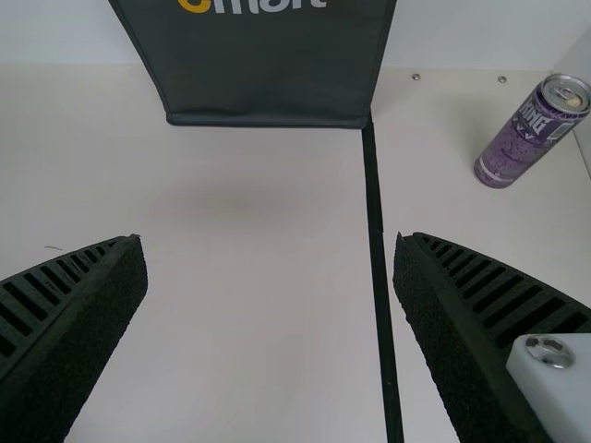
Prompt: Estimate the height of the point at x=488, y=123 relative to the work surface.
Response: 0mm.

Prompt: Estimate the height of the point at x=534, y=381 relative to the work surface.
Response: 371mm.

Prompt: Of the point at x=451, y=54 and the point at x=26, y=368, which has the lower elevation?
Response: The point at x=451, y=54.

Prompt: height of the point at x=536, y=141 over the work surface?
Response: 108mm.

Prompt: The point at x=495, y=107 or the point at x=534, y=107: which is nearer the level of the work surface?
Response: The point at x=495, y=107.

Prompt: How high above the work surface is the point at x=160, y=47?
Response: 132mm.

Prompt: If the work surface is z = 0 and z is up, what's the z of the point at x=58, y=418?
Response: 352mm.

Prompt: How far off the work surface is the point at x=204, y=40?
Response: 142mm.

